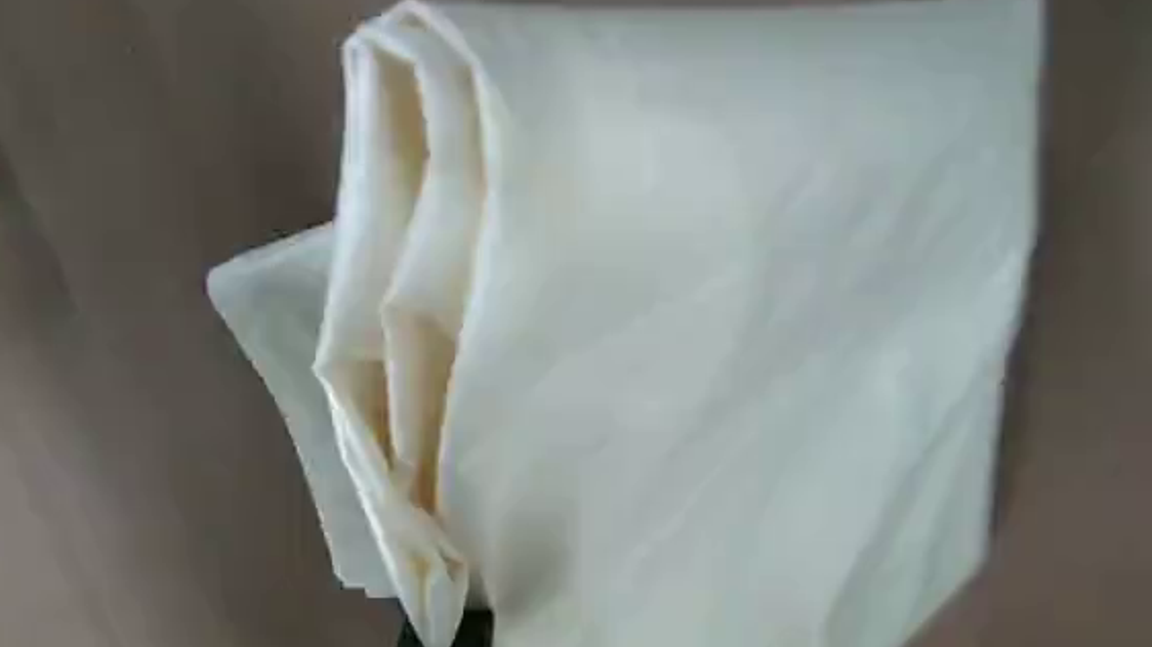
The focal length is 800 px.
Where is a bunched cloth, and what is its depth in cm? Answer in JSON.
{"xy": [702, 322], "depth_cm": 19.2}
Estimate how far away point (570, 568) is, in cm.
17.7
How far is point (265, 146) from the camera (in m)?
0.462
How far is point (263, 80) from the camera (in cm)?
45.0
